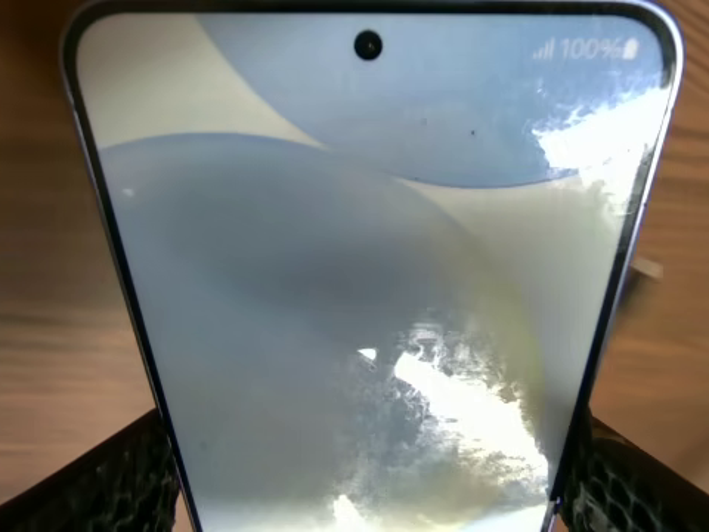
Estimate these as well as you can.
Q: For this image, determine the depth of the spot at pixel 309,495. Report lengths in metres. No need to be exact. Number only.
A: 0.09
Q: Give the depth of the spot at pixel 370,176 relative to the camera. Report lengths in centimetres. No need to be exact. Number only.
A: 6
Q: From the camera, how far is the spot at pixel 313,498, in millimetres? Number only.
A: 91
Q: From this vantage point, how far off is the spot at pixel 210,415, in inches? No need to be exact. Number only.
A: 3
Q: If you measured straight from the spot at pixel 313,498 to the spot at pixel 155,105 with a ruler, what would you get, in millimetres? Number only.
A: 72
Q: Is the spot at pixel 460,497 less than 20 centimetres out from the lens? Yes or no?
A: yes
